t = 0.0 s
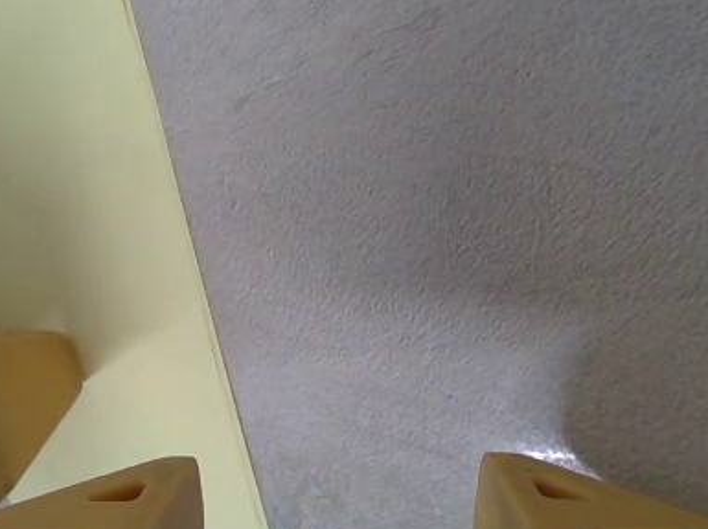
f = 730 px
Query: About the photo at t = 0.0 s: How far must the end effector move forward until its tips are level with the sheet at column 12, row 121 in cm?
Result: 10.7
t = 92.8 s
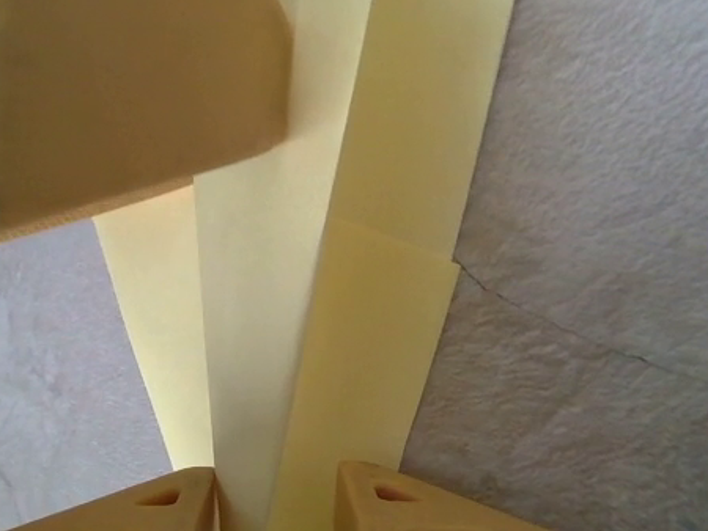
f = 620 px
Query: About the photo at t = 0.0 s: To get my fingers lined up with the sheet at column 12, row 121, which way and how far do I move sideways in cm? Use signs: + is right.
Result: -8.5
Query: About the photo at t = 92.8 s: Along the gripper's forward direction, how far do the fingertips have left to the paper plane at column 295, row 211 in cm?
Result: 1.3
